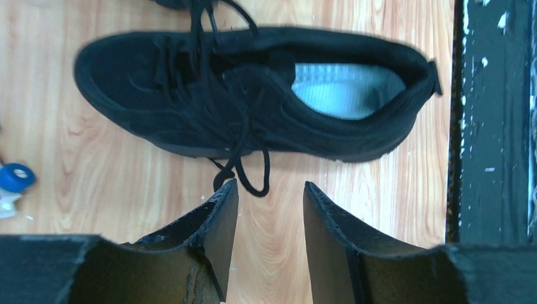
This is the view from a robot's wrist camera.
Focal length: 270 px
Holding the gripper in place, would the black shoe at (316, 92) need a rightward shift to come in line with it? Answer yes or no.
no
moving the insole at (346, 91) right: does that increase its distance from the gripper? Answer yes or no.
yes
